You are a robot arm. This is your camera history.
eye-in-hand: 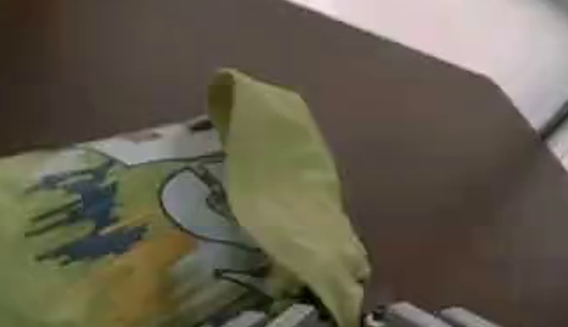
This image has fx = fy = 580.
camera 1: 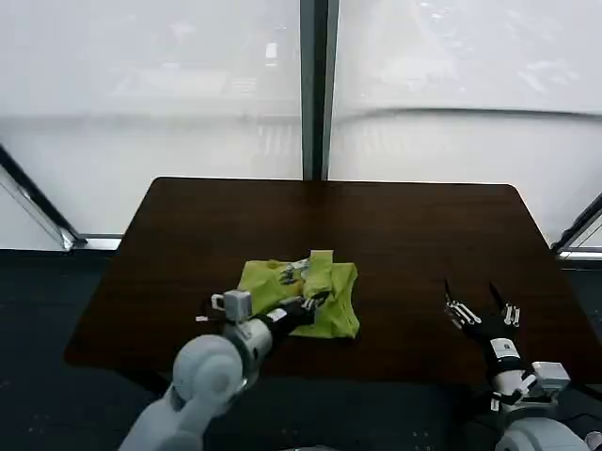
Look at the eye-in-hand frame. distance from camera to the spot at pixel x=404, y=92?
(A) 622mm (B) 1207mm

A

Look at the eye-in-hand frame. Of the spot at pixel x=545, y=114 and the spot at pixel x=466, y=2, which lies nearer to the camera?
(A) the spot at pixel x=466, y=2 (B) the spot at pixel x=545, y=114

A

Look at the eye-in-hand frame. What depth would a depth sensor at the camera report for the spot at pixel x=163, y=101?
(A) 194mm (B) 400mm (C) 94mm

B

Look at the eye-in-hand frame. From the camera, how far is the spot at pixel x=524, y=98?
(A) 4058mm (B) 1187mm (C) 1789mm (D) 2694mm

B

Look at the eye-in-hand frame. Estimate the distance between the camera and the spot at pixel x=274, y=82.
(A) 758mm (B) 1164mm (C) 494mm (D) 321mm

C

